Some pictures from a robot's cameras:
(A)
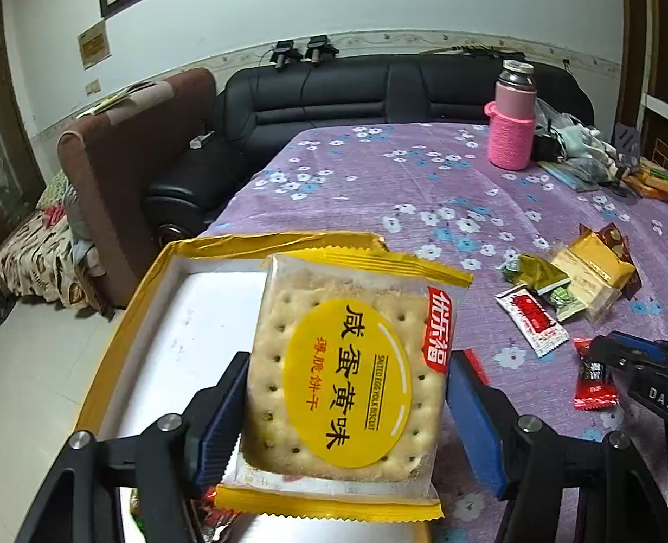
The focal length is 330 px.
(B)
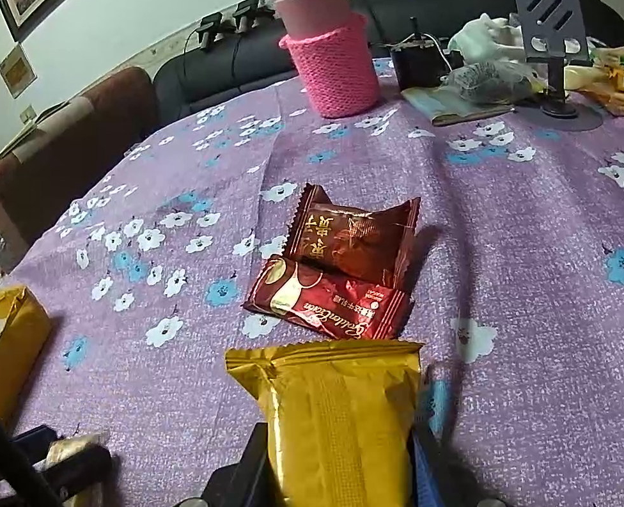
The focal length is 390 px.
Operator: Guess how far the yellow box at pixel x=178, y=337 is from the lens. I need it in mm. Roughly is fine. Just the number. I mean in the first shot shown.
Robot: 274
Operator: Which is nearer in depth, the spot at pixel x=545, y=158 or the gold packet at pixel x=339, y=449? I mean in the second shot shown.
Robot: gold packet at pixel x=339, y=449
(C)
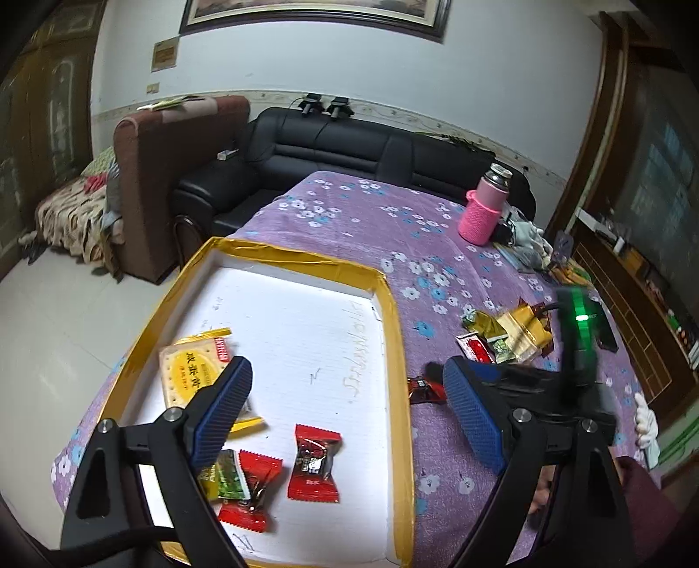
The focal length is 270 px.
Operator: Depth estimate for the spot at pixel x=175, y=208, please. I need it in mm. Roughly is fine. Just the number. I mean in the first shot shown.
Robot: 1176
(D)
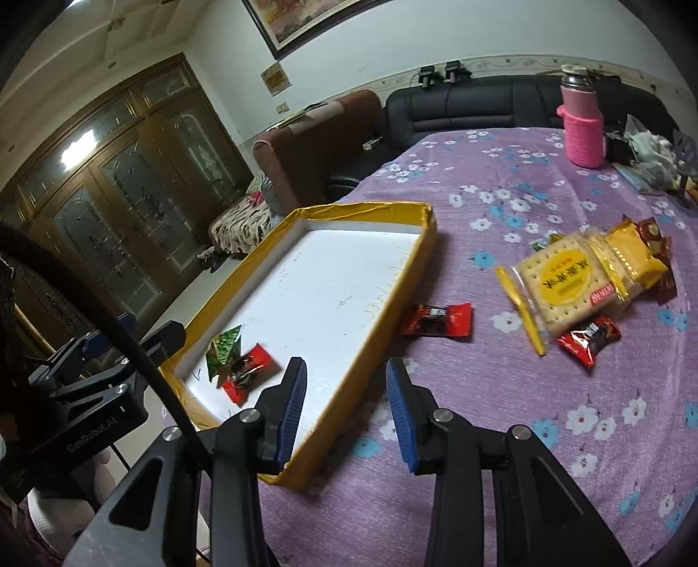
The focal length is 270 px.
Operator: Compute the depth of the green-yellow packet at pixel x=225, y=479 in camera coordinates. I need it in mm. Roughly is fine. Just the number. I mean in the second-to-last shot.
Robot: 132
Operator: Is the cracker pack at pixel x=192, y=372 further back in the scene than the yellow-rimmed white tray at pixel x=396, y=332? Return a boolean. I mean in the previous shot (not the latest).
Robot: false
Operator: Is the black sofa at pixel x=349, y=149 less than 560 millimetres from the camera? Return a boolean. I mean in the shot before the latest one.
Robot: false
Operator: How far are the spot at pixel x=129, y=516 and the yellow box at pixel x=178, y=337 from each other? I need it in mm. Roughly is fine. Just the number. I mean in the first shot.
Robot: 164
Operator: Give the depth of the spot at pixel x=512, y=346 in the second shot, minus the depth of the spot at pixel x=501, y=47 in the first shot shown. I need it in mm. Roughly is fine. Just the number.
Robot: -1089
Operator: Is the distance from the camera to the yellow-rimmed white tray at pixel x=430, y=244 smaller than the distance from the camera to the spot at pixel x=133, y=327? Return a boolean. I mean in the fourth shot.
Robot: false
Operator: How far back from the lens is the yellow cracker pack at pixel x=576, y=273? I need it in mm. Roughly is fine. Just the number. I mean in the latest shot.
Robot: 152
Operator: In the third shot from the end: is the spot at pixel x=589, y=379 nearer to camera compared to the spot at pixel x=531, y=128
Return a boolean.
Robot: true
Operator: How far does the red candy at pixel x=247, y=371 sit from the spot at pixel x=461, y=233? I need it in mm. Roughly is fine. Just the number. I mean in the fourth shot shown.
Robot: 280
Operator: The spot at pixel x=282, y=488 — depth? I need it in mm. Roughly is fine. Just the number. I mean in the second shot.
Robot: 88
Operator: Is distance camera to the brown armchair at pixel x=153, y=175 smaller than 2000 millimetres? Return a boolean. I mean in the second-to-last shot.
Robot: true
